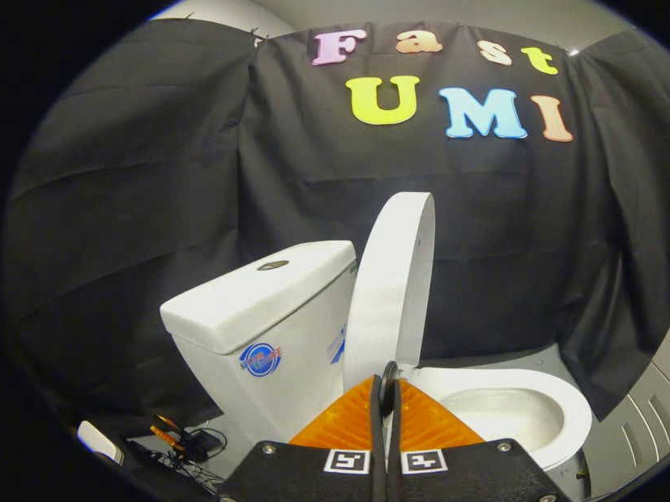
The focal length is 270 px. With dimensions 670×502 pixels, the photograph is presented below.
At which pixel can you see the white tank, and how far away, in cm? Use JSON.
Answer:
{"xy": [266, 312], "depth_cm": 25.1}

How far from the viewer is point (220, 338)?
0.20 m

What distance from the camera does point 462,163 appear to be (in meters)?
0.91

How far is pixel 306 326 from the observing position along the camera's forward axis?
1.019ft

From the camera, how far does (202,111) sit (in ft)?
2.81

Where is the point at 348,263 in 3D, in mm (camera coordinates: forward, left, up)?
(461, -23, -25)

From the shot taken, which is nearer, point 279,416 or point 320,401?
point 279,416

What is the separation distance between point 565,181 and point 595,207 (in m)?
0.19

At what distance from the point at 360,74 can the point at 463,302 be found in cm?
127.5

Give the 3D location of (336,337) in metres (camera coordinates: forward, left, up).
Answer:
(0.374, 0.002, -0.145)

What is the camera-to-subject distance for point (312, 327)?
320 mm

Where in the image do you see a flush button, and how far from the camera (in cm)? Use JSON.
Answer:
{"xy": [272, 265], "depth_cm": 38.0}

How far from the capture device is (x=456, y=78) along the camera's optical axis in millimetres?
871

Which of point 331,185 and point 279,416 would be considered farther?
point 331,185

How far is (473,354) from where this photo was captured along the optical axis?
0.98 m

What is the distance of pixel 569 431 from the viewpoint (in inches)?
7.57

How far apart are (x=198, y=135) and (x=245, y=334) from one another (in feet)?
3.33

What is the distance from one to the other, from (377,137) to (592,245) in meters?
1.07

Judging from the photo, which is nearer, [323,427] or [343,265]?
[323,427]
